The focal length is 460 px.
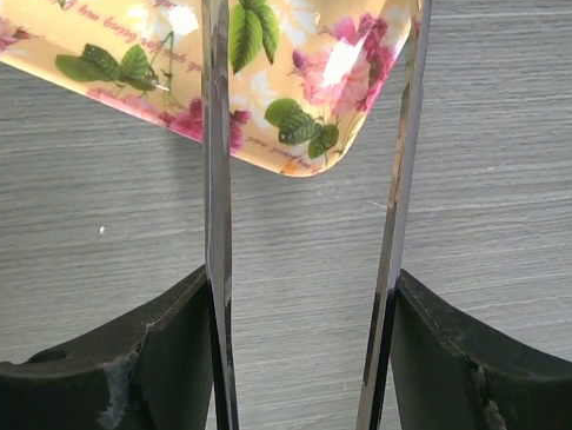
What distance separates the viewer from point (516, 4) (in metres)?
0.196

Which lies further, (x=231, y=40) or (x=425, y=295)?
(x=231, y=40)

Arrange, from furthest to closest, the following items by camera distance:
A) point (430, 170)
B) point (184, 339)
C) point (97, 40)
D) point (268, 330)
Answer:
1. point (268, 330)
2. point (430, 170)
3. point (97, 40)
4. point (184, 339)

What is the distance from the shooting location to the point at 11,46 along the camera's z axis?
17.3 centimetres

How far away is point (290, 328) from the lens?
250mm

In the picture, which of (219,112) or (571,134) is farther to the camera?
(571,134)

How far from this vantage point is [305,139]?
8.13 inches

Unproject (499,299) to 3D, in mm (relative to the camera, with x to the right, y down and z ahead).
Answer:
(123, 49, 257)

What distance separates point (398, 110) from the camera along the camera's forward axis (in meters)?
0.209

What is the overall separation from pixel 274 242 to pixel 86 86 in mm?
106

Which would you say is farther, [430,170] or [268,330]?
[268,330]

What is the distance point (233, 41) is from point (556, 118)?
0.158 meters

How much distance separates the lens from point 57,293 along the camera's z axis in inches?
8.96

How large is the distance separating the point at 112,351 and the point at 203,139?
0.124 metres

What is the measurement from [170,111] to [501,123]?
0.153m

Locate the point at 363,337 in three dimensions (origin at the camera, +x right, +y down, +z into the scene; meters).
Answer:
(0.044, 0.069, 0.258)

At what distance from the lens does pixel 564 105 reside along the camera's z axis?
0.707ft

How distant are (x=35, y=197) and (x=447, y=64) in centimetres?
19.2

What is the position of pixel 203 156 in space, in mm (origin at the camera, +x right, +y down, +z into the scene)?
(-37, -26, 208)

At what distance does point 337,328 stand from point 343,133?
0.113m

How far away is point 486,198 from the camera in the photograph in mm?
231

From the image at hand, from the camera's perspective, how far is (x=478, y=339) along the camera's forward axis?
8.4cm

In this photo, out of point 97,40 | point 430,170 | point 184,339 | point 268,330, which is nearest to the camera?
point 184,339
